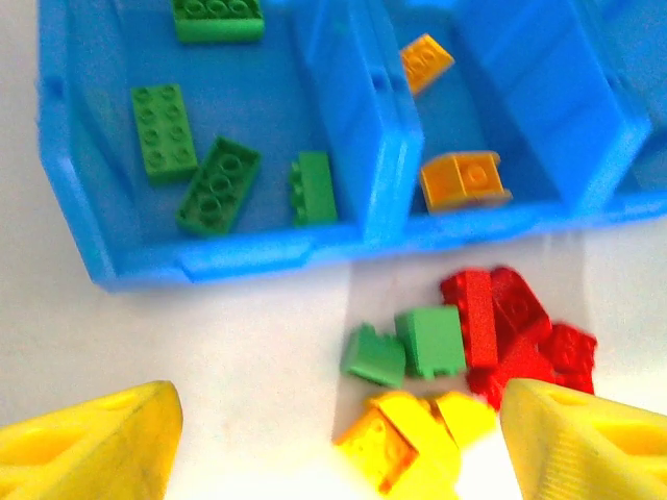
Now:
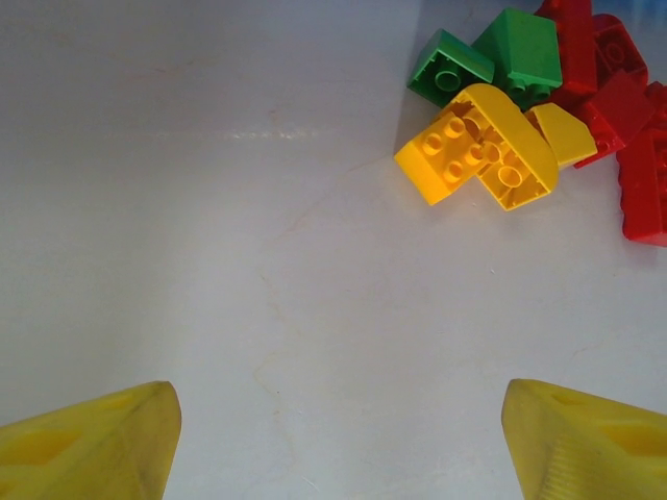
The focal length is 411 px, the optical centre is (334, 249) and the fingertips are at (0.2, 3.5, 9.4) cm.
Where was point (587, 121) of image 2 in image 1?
[489, 394]
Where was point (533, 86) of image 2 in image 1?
[440, 372]
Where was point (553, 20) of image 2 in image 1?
[456, 303]
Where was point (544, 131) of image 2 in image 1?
[447, 423]
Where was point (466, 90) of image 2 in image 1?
[380, 401]
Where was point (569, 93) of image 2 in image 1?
[473, 369]
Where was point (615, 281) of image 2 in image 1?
out of view
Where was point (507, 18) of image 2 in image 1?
[414, 319]
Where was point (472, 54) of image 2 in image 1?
[386, 353]
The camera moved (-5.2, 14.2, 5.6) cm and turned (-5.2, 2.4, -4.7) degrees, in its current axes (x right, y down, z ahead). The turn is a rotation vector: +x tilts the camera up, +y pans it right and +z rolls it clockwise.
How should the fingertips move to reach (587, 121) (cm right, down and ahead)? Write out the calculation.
Same point in image 1: (489, 394)
Lens distortion: small
Corrected for the turn = (489, 394) rotated by (5.2, -2.4, 4.7) degrees = (455, 362)
Shift in y = 362 − 121 = 241 px
Pixels from centre = 362 − 249 = 113 px
Depth = (focal length × move down − pixels from centre × move ahead) / shift = (411 × 14.2 − 113 × 5.6) / 241 = (5836.2 − 632.8) / 241 = 5203.4 / 241 = 21.6 cm
Right of the camera ≈ 13.5 cm
Down from the camera ≈ -6.8 cm
Offset = (right, down, depth) − fingertips = (13.5, -6.8, 21.6) − (0.2, 3.5, 9.4) = (13.3, -10.3, 12.2) cm
Would the fingertips close on that exact spot? no
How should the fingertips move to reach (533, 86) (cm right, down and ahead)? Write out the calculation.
Same point in image 1: (440, 372)
Lens distortion: small
Corrected for the turn = (440, 372) rotated by (5.2, -2.4, 4.7) degrees = (411, 339)
Shift in y = 339 − 86 = 253 px
Pixels from centre = 339 − 249 = 90 px
Depth = (focal length × move down − pixels from centre × move ahead) / shift = (411 × 14.2 − 90 × 5.6) / 253 = (5836.2 − 504) / 253 = 5332.2 / 253 = 21.1 cm
Right of the camera = (x − centre x) × depth / focal length = (533 − 334) × 21.1 / 411 = 10.2 cm
Down from the camera = (y − centre y) × depth / focal length = (86 − 249) × 21.1 / 411 = -8.4 cm
Offset = (right, down, depth) − fingertips = (10.2, -8.4, 21.1) − (0.2, 3.5, 9.4) = (10.0, -11.9, 11.7) cm
Would the fingertips close on that exact spot? no
